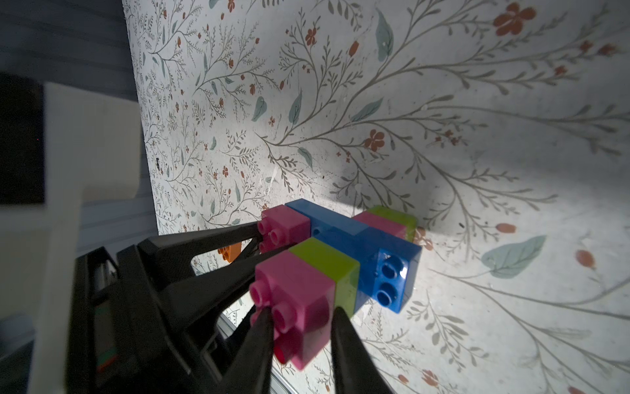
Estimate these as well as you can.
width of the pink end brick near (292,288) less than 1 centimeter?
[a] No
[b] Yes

a

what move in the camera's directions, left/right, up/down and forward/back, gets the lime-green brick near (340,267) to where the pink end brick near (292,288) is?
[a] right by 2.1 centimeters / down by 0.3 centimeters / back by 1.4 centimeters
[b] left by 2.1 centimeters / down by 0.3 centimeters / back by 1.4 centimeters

b

